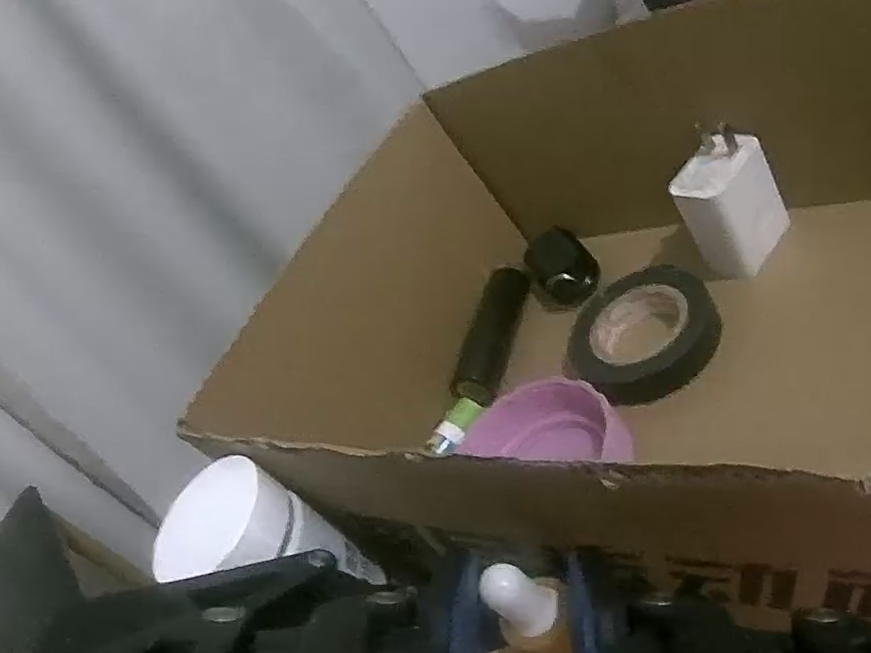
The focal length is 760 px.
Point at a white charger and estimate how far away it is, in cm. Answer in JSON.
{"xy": [731, 205], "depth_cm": 29.5}
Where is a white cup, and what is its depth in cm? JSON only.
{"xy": [229, 521], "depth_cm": 21.1}
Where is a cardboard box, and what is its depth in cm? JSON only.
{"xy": [831, 506], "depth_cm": 12.3}
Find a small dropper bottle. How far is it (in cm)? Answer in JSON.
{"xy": [525, 621], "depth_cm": 13.4}
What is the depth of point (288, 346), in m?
0.29
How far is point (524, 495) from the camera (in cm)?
16.6
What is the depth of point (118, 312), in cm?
107.3
